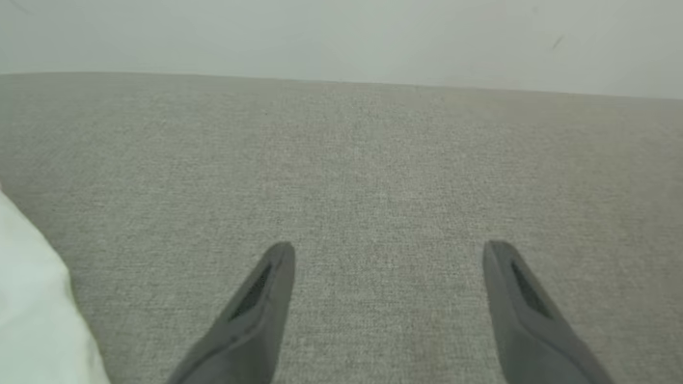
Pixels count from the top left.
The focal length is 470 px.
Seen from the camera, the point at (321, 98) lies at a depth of 344 mm.
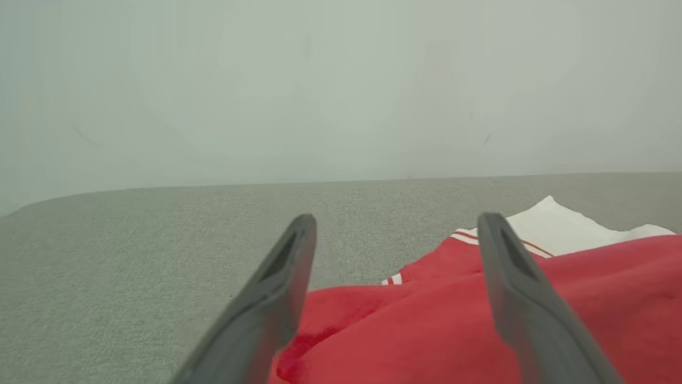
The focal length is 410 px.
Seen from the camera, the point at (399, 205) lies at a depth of 396 mm.
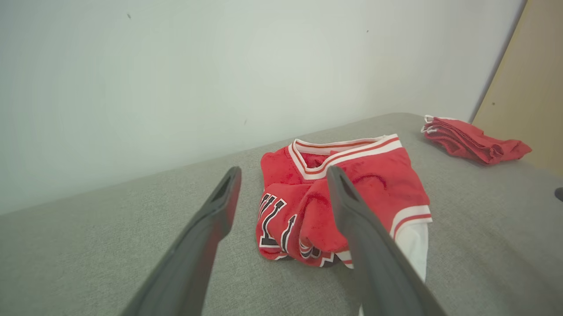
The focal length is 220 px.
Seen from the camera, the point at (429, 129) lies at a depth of 435 mm.
